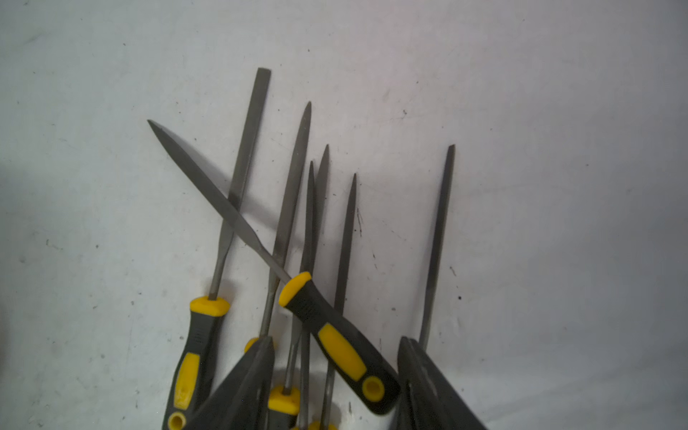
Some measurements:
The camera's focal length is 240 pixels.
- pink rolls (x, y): no pink rolls visible
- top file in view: yes
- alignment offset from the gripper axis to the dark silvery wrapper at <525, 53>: not visible
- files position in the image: <346, 238>
